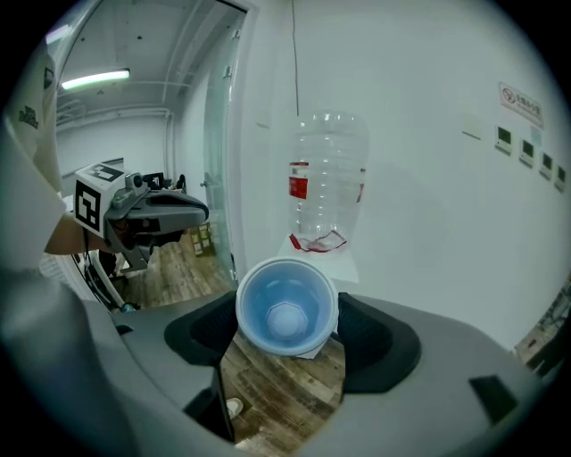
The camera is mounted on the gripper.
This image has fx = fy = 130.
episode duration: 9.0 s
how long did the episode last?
9.0 s
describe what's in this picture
A gripper with black fingertips holds a blue cup in front of a large clear water bottle by a white wall, with another gripper device carrying a black and white marker on the left and a room visible through a doorway.
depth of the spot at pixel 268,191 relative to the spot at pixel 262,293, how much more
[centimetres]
79.2 centimeters
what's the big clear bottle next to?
It's next to the white wall, just to the right of the glass door.
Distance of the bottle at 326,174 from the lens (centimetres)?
32.7 centimeters
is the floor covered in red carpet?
No, the floor has a brown wood-look finish.
